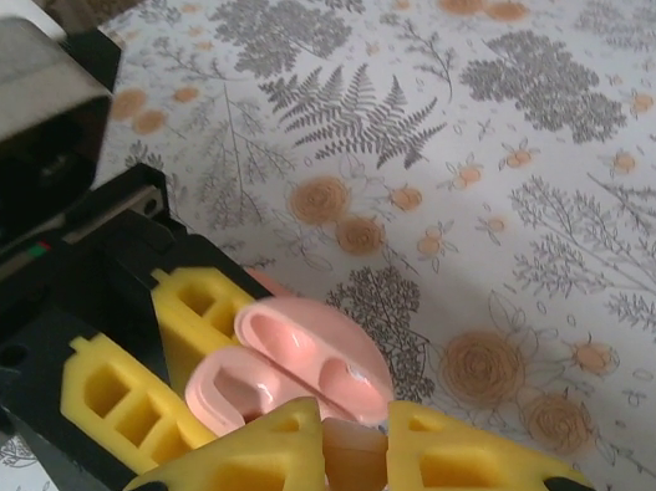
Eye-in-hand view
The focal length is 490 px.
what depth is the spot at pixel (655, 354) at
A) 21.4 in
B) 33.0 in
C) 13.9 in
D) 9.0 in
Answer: D)
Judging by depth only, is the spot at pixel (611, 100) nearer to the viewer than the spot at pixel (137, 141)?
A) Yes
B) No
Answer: A)
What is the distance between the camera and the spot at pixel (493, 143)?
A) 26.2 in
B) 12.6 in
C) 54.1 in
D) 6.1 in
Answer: B)
